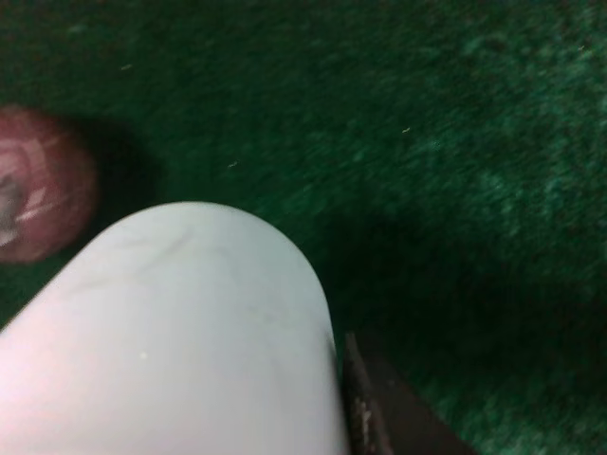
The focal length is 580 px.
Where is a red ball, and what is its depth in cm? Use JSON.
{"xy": [49, 191], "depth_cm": 20.3}
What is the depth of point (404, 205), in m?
0.27
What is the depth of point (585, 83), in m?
0.27
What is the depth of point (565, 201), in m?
0.27
